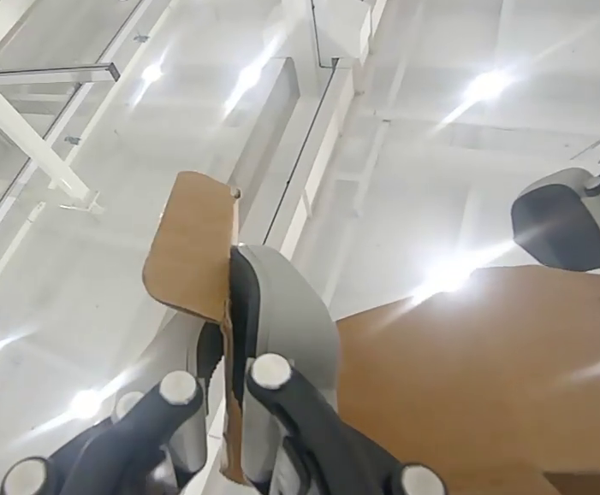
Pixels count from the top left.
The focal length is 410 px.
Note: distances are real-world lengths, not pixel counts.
Pixel x=430, y=32 lies at a distance from pixel x=365, y=222 of about 2.33 m.
Pixel x=228, y=47 lies at a distance from pixel x=450, y=115 of about 2.61 m.
Pixel x=216, y=330 lies at a distance from pixel x=461, y=36 of about 5.49 m.
Seen from the camera, pixel x=216, y=330 lies at a depth of 0.11 m.
Of the two, pixel x=365, y=222 and pixel x=228, y=47, the farther is pixel x=228, y=47.
